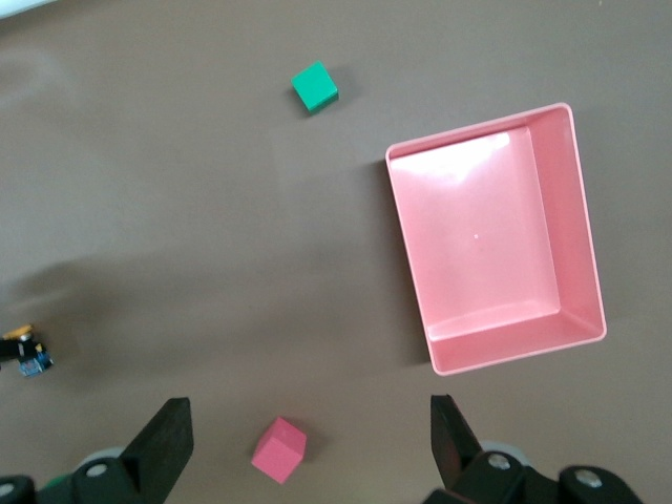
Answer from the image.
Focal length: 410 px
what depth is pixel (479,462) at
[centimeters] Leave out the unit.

10.5

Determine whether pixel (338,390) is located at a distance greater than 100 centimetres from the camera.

no

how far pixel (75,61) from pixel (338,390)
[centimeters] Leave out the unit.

65.7

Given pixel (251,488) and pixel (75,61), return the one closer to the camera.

pixel (75,61)

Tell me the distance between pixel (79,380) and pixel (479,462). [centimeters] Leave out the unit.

77.2

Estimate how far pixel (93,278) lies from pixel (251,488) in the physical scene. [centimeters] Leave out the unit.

45.1

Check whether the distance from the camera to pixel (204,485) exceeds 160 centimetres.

no

